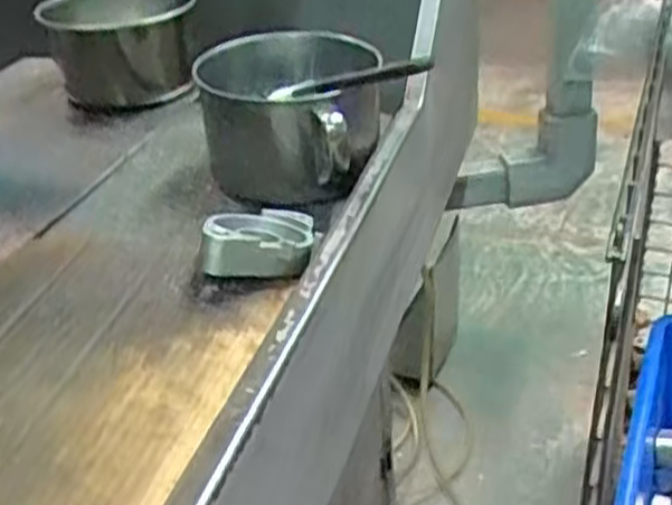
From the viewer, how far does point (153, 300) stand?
0.483 meters

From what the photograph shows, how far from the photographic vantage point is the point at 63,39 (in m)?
0.768

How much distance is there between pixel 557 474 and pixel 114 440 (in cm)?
123.4

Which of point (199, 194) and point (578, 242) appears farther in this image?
point (578, 242)

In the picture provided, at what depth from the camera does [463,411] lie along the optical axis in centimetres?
159.8

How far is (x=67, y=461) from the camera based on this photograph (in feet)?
1.270

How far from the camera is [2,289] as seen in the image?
1.635 ft

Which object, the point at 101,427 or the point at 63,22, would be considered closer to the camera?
the point at 101,427

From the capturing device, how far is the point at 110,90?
30.65 inches

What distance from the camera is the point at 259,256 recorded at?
475 millimetres

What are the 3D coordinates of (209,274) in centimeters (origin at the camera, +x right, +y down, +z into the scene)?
(-7.1, 1.3, 48.1)

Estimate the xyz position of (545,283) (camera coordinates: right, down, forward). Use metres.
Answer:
(0.511, 0.077, 2.038)

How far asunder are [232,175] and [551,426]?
3.741ft

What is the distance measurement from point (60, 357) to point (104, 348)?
0.072 ft

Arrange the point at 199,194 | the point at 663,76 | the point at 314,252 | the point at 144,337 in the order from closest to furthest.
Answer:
the point at 144,337, the point at 314,252, the point at 199,194, the point at 663,76

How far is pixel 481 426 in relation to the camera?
156.3cm

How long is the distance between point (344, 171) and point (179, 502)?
0.288 meters

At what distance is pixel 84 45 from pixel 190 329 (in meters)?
0.402

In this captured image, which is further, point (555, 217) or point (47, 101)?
point (555, 217)

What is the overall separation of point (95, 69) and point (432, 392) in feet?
3.341

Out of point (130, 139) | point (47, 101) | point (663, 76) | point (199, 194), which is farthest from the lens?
point (663, 76)

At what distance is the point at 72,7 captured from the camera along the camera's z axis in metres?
0.773

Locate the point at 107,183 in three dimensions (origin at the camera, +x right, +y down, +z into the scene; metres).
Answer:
(-0.175, -0.053, 0.658)
